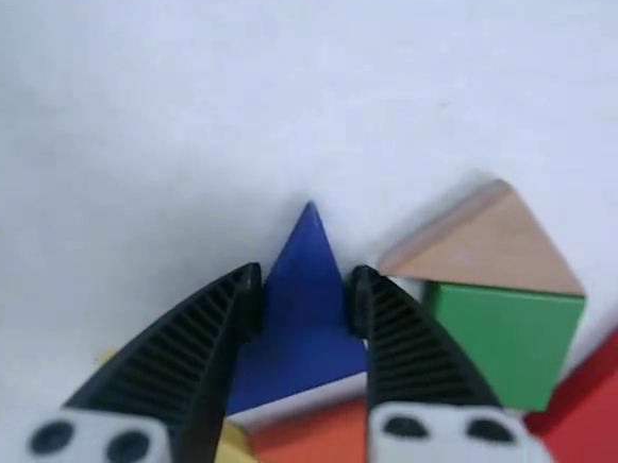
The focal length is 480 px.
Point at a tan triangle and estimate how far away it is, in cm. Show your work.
Position in the image: (486, 234)
Opposite edges: (480, 285), (490, 182)
Size in the image = √((490 − 480)² + (285 − 182)²) = 103 px
Real size ≈ 2.3 cm
Distance from the camera = focal length × real size / size in the image = 480 × 2.3 / 103 = 10.7 cm
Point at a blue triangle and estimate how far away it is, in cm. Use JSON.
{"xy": [303, 325], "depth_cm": 11.8}
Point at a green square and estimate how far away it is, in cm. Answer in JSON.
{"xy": [501, 336], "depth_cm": 11.1}
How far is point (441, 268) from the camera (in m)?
0.107
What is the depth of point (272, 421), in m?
0.135
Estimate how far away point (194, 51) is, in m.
0.096
